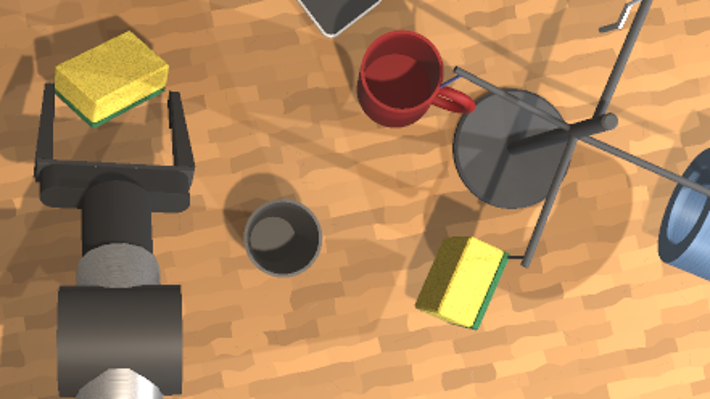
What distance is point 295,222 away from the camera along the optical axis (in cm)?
136.9

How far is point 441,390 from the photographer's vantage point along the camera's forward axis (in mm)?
1412

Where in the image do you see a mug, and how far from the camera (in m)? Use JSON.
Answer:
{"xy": [404, 81], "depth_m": 1.363}

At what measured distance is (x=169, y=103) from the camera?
4.228 feet

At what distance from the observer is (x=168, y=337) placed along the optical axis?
1.078 metres

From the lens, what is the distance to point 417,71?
1.364 meters

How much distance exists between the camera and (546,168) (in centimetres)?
142.2

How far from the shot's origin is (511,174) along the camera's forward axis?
4.646 ft

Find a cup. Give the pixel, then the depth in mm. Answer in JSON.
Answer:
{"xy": [282, 238], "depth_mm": 1391}

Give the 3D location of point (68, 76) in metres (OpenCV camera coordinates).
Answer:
(-0.249, -0.107, 1.267)

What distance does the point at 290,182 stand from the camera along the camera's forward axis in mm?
1398
